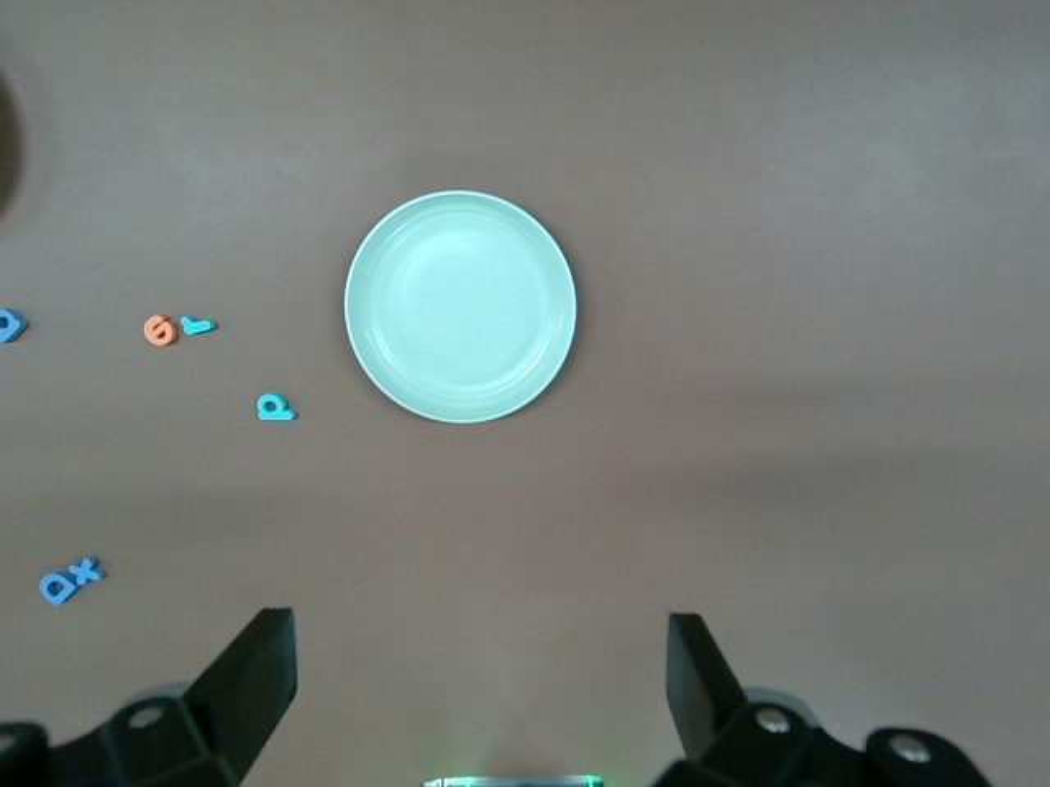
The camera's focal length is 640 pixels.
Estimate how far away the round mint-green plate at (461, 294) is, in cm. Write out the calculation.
Physical span ≈ 19.8 cm
Opposite edges: (460, 191), (460, 422)
Span in pixels = 422 − 191 = 231 px
Distance = focal length × physical span / span in pixels = 640 × 19.8 / 231 = 54.9 cm
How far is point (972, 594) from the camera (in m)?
0.635
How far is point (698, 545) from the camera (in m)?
0.621
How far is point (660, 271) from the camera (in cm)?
56.1
